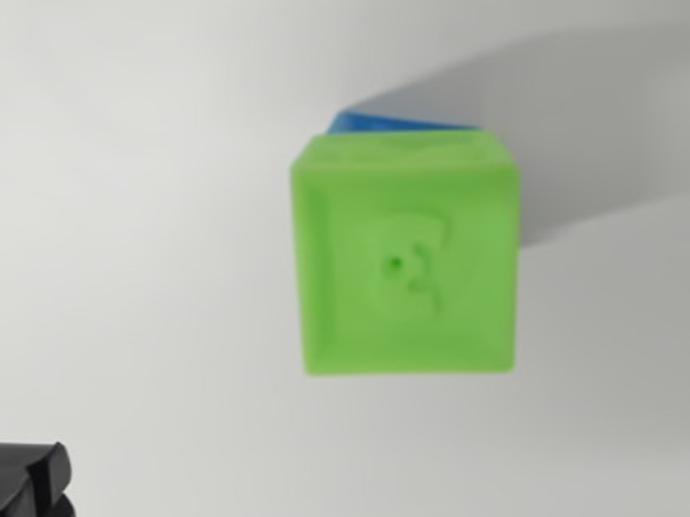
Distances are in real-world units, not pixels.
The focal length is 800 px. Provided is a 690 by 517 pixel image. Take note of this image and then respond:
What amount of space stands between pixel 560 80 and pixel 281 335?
0.142 m

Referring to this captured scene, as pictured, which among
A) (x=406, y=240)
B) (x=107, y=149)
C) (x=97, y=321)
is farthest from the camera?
(x=97, y=321)

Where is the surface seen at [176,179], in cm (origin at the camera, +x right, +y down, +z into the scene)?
(-6.1, -2.9, 30.1)

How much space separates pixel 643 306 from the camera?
0.300 m

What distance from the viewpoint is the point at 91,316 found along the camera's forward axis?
31.9 centimetres

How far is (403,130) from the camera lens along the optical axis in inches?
10.82

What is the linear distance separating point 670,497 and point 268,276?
0.186 m

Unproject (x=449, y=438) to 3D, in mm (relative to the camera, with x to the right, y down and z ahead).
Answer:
(42, 73, 323)

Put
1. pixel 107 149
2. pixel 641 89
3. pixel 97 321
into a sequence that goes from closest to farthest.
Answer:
pixel 641 89 → pixel 107 149 → pixel 97 321

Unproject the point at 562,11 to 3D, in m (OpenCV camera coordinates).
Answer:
(0.075, -0.085, 0.272)

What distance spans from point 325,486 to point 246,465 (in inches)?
1.32

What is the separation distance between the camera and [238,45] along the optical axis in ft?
0.934

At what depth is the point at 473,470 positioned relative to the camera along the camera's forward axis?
0.326 meters

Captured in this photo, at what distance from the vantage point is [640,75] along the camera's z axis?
276mm

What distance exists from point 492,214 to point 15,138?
0.630ft

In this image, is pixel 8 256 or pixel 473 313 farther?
pixel 8 256

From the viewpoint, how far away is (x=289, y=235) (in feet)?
0.996

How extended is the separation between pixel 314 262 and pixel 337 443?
0.150 m

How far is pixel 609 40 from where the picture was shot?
0.897 ft

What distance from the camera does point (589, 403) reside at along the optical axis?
1.027 ft

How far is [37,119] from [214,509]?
0.169 m

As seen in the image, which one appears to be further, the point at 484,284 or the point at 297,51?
the point at 297,51

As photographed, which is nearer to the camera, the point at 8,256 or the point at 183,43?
the point at 183,43
